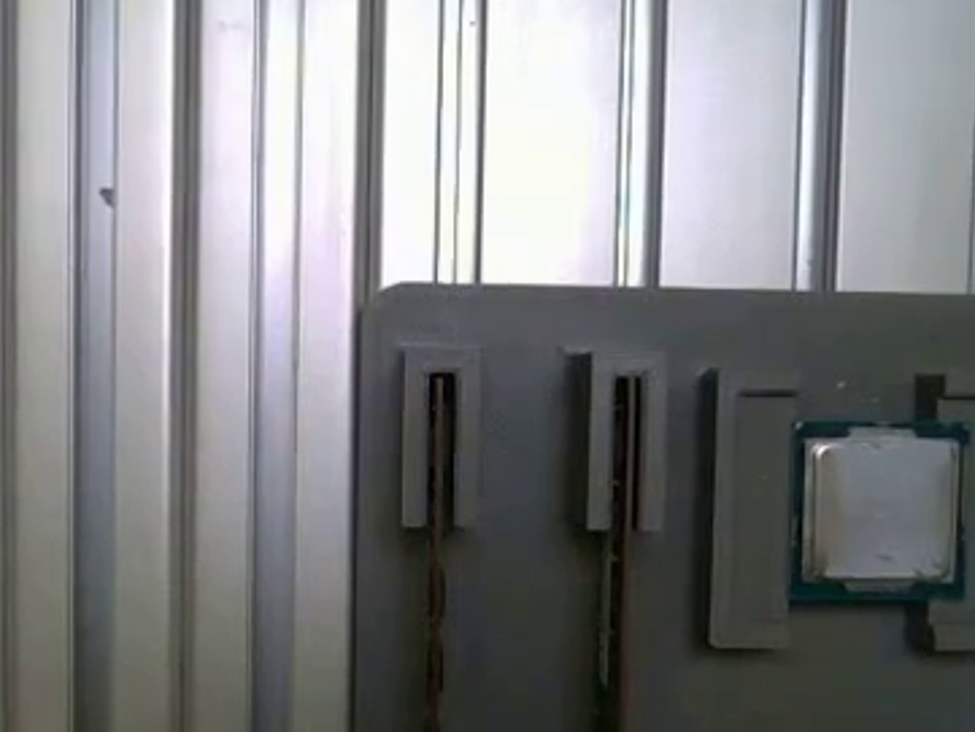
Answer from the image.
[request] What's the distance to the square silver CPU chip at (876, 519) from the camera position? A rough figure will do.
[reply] Close to 22 cm.
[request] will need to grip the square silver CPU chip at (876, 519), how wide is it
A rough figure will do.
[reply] 3 cm, roughly.
